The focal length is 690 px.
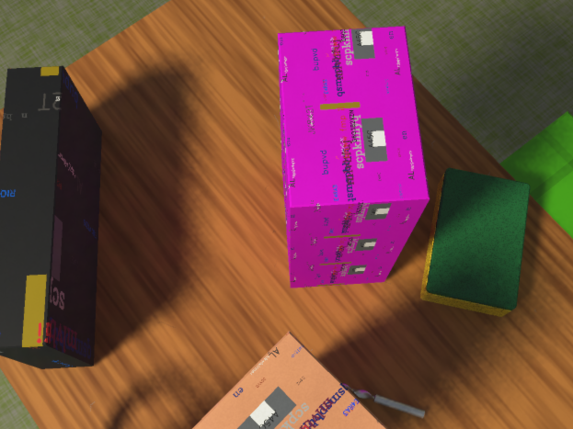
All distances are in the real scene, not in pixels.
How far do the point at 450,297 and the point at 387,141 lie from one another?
16.1 centimetres

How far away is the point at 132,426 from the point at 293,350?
0.688 feet

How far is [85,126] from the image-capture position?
47.5 cm

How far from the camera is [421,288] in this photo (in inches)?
18.64

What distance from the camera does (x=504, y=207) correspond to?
0.466 m

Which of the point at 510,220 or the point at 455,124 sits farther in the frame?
the point at 455,124

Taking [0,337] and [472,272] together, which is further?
[472,272]

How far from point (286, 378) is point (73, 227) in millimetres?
209

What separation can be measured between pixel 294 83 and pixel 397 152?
0.062 meters

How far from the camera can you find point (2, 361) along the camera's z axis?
1.521 feet

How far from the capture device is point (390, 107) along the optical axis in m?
0.336

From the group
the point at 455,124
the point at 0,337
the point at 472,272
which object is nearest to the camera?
the point at 0,337

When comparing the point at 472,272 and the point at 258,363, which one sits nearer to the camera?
the point at 258,363

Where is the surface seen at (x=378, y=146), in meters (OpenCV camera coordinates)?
(0.044, -0.033, 0.330)

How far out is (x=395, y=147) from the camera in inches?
12.96

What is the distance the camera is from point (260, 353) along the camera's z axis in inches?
18.27

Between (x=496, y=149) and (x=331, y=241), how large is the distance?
115.1 cm

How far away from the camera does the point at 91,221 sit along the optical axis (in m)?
0.475

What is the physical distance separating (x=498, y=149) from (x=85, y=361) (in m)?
1.173

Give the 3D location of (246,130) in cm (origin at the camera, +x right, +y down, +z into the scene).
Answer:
(-3.0, -6.3, 51.9)

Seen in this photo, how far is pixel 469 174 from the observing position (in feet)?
1.556

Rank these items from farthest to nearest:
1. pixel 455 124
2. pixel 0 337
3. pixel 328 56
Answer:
pixel 455 124
pixel 0 337
pixel 328 56

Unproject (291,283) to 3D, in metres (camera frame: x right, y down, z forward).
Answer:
(0.003, 0.047, 0.464)
